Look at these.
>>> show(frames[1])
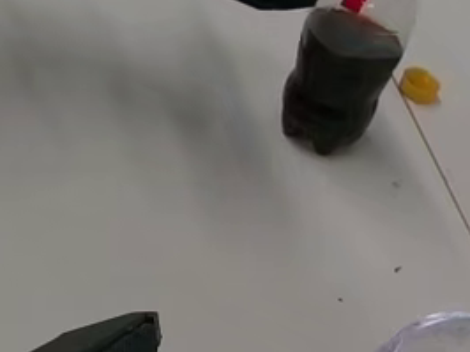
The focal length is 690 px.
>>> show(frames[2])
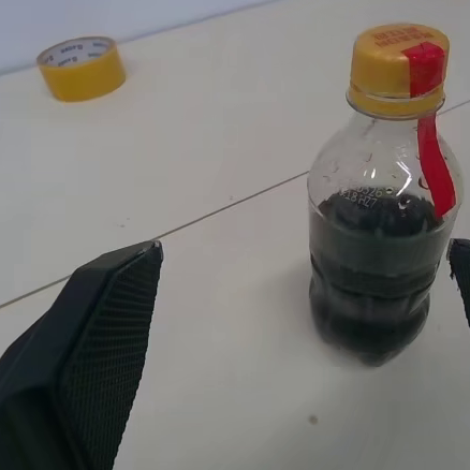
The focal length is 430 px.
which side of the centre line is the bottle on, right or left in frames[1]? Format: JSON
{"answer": "right"}
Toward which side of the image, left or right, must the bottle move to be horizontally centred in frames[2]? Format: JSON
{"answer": "left"}
